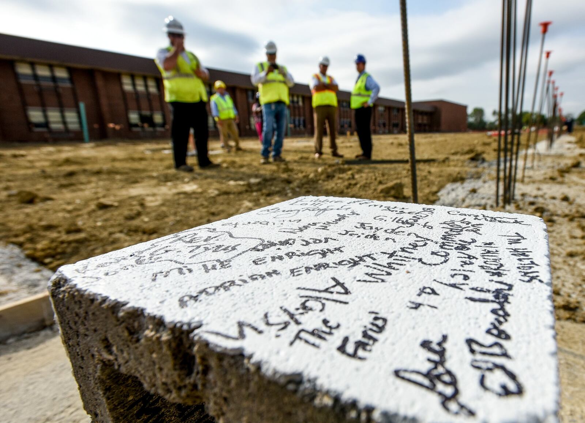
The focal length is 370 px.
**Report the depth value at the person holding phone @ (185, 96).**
Around 4.28 m

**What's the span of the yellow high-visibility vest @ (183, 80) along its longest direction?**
Around 0.69 m

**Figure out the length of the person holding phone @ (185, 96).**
Around 1.79 m

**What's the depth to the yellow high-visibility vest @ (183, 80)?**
Around 4.21 m

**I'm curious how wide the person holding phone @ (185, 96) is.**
Around 0.48 m

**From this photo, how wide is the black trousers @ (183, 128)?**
Around 0.45 m

